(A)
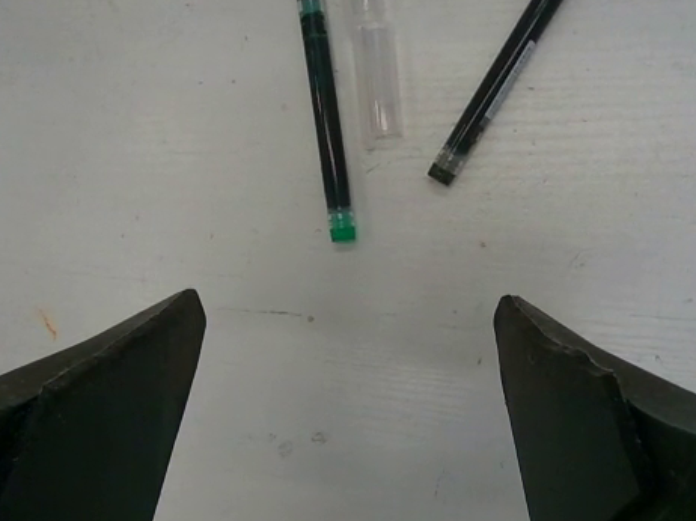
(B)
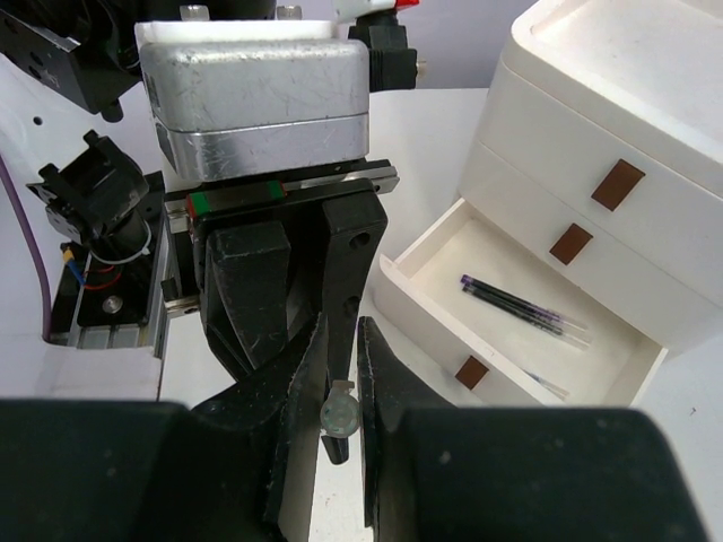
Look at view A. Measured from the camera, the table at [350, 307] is 9.1 inches away.
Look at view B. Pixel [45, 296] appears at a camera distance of 17.6 inches.
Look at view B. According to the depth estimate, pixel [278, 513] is 2.7 inches from the camera.
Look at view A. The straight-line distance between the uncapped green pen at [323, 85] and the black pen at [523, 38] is 2.9 inches.
